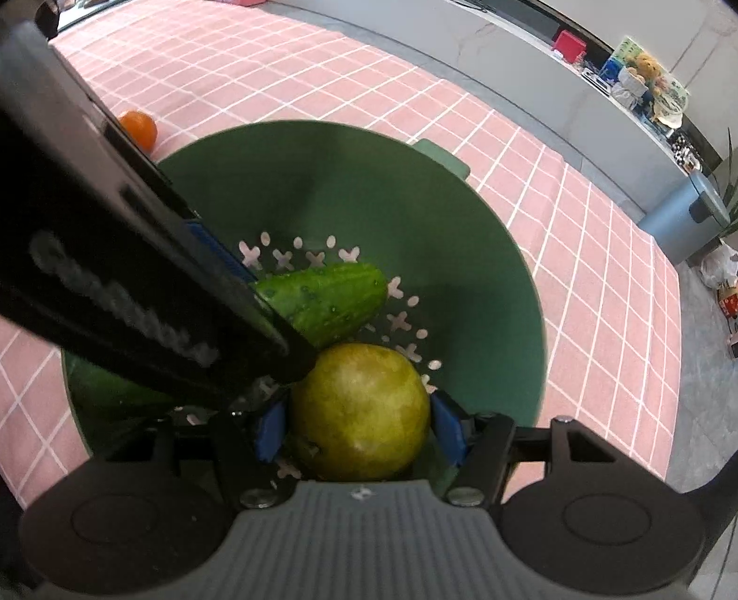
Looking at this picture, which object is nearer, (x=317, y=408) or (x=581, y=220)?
(x=317, y=408)

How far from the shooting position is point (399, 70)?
1.200 feet

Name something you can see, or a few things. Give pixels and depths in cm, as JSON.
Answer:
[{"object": "yellow-green round fruit", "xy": [361, 412], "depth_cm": 10.8}]

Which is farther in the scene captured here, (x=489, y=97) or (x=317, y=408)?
(x=489, y=97)

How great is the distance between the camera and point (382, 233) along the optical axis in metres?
0.206

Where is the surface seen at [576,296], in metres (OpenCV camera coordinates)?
(0.177, -0.005, 0.264)

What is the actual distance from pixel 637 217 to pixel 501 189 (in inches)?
53.71

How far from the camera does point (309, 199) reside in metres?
0.197

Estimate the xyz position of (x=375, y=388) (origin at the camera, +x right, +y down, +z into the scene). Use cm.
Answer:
(0.2, 2.8, 11.2)

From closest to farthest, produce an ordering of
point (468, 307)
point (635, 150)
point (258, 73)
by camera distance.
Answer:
point (468, 307) < point (258, 73) < point (635, 150)

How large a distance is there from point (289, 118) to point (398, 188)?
16.4 centimetres

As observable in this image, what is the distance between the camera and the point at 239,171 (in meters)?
0.168

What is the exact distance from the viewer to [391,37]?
1303 mm

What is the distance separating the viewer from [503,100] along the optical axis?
1254 millimetres

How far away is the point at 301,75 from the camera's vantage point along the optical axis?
0.320m

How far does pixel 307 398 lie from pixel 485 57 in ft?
5.159

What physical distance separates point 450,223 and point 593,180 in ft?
4.552

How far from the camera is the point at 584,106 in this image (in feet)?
3.515
